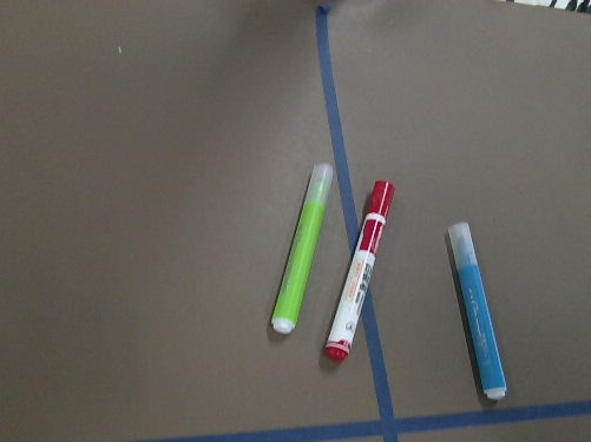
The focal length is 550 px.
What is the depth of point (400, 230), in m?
0.41
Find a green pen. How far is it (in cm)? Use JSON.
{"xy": [313, 212], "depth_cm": 38.3}
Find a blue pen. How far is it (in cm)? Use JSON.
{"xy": [472, 289], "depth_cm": 39.6}
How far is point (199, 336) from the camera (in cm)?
34.5
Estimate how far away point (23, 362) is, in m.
0.31
